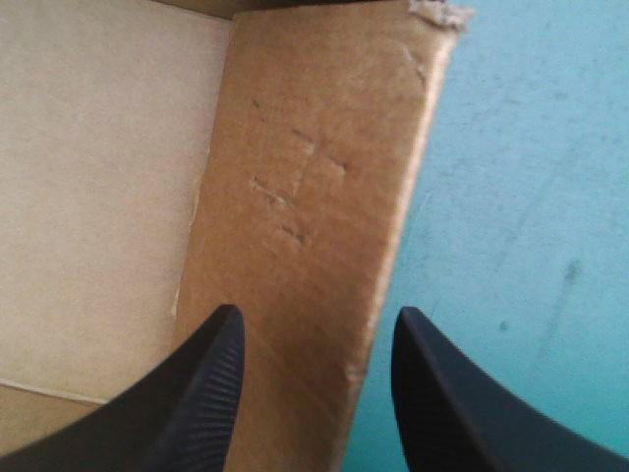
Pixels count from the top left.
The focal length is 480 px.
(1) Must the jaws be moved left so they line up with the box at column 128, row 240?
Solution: yep
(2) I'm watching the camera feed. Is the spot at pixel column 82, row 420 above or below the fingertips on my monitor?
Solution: below
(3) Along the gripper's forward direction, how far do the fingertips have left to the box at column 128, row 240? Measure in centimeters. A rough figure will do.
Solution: ~8cm
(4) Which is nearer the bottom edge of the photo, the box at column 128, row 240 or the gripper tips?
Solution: the gripper tips
